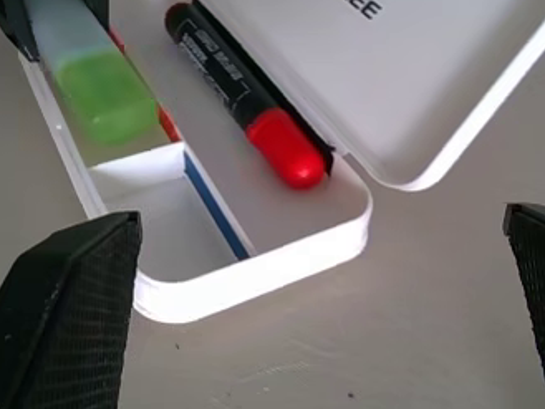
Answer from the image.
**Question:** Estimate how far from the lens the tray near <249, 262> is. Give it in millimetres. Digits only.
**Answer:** 215

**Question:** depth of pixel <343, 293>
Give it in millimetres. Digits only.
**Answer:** 229

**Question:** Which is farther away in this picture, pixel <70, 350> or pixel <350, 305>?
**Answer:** pixel <350, 305>

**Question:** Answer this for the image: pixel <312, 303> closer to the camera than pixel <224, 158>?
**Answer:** Yes.

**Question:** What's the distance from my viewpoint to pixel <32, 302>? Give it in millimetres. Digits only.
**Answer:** 70

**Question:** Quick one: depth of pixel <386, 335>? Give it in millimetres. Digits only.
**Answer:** 218

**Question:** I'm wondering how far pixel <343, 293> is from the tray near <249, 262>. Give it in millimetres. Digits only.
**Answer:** 37

